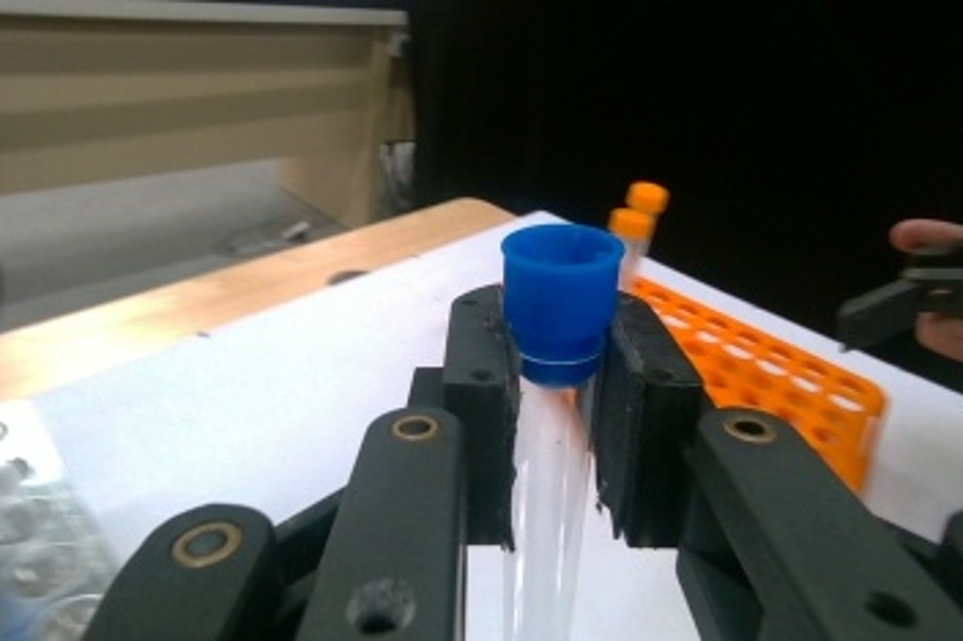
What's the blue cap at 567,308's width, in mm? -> 17
